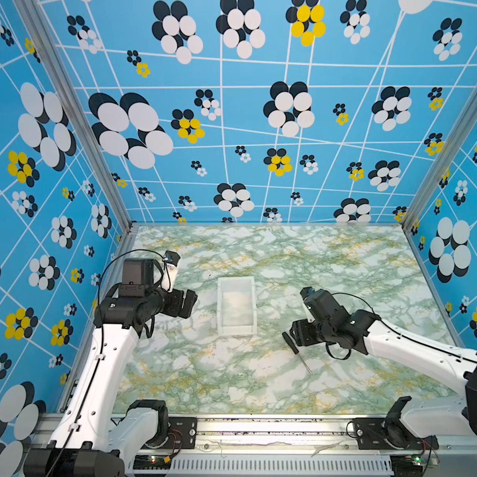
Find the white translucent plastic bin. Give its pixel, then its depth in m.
(237, 307), 0.982 m
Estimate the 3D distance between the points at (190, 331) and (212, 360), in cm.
12.0
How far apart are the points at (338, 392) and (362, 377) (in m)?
0.085
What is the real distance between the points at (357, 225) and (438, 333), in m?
0.508
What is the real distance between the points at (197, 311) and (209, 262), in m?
0.211
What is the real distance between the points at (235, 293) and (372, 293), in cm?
47.5
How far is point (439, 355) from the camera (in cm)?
47.8
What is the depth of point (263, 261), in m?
1.109
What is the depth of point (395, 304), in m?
0.986
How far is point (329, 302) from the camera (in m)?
0.663
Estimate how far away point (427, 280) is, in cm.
110.7
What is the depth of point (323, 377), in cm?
84.4
